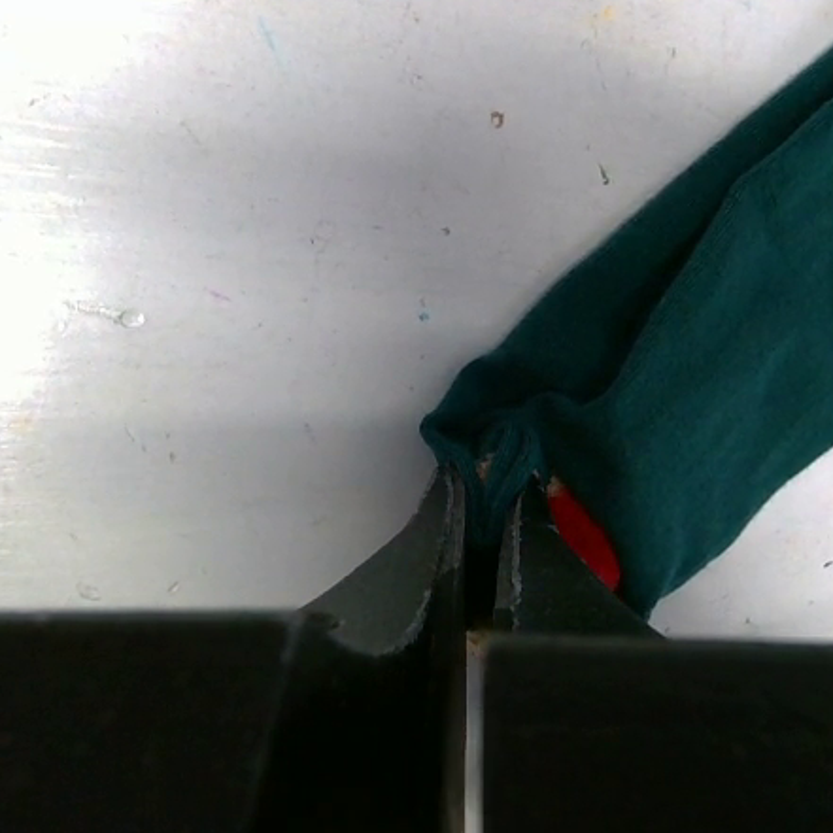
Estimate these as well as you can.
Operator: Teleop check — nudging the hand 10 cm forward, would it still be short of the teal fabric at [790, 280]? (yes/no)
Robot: no
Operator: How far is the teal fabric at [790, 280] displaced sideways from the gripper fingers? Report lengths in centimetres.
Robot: right: 6.7 cm
